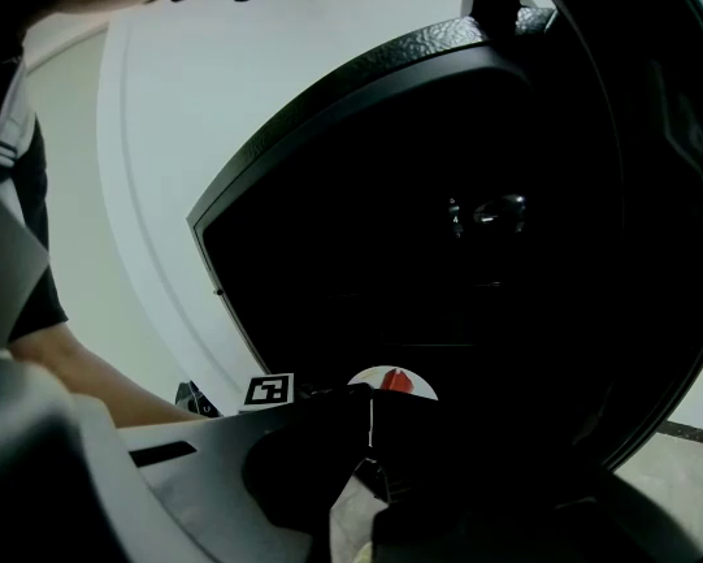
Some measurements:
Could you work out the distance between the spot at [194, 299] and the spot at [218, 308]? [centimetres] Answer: Approximately 8.2 cm.
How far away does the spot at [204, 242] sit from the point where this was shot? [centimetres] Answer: Close to 21.5 cm.
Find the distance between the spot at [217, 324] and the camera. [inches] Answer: The depth is 22.2 in.
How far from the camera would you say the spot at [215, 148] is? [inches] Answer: Maybe 20.0 in.
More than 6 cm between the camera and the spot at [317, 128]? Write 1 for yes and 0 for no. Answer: 1
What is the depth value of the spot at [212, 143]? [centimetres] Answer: I'd estimate 50.1 cm.
